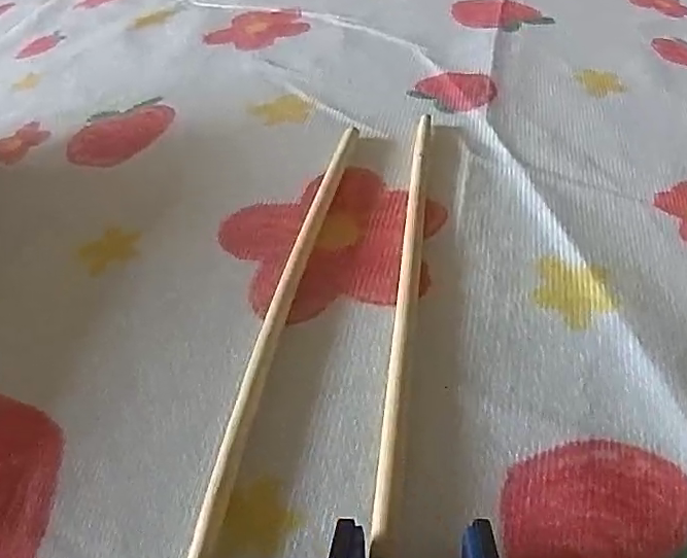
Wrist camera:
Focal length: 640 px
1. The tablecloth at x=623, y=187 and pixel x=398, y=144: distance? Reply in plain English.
It comes to 8.1 centimetres.
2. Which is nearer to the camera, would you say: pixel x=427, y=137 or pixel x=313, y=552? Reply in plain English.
Pixel x=313, y=552 is closer.
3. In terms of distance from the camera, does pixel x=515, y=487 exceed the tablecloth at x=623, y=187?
No.
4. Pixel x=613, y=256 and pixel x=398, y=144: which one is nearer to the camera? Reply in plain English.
I'd say pixel x=613, y=256.
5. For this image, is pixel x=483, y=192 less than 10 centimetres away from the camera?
No.
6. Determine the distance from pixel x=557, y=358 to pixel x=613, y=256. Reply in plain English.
About 4.5 centimetres apart.
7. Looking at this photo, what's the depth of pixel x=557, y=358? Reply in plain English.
Looks like 15.3 centimetres.
